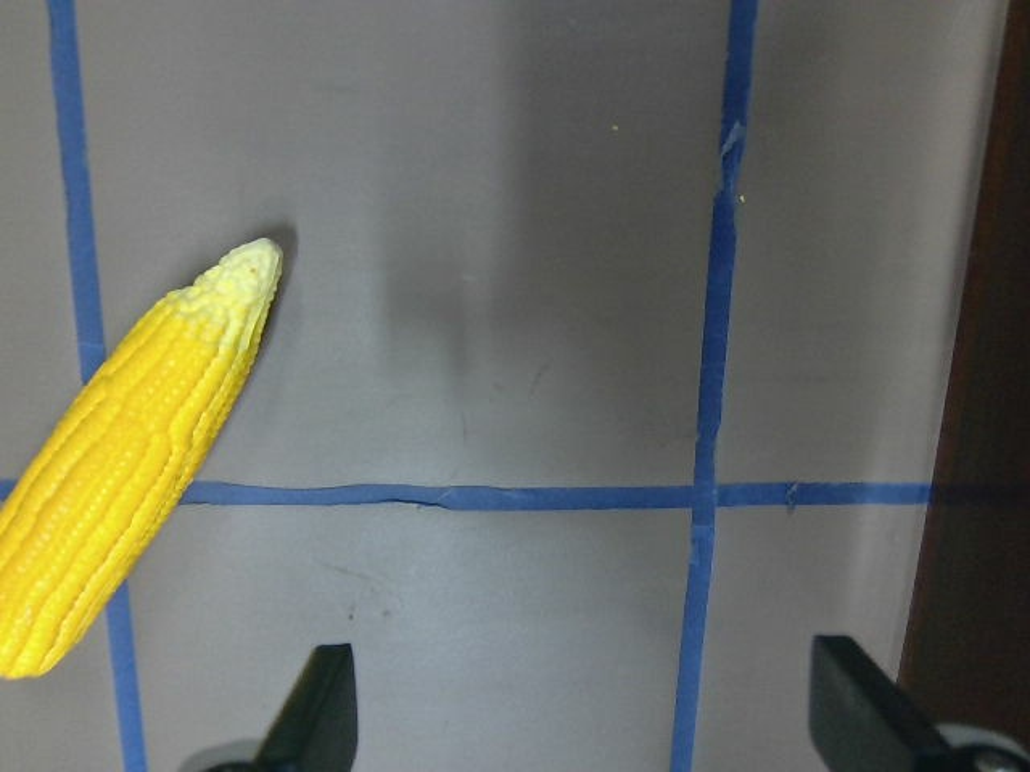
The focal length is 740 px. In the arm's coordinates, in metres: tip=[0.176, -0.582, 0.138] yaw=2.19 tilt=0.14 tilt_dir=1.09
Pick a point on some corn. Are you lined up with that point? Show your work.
Corn: at (131, 443)
Spot straight below the gripper: (526, 445)
Gap right in the picture ≈ -0.143 m
Gap up in the picture ≈ 0.015 m
Picture right, in the arm's axes = (cos(yaw), sin(yaw)) = (cos(2.19), sin(2.19)) = (-0.580, 0.814)
Picture up, in the arm's axes = (-sin(yaw), cos(yaw)) = (-0.814, -0.580)
Move = gap right × picture right + gap up × picture up = -0.143 × (-0.580, 0.814) + 0.015 × (-0.814, -0.580) = (0.071, -0.125) m
Target = tip + move = (0.176, -0.582) + (0.071, -0.125) = (0.247, -0.707) m
Distance to move = √(0.071² + (-0.125)²) = 0.144 m
Lined up (within 0.02 m)? 0.144 ≥ 0.02, so no
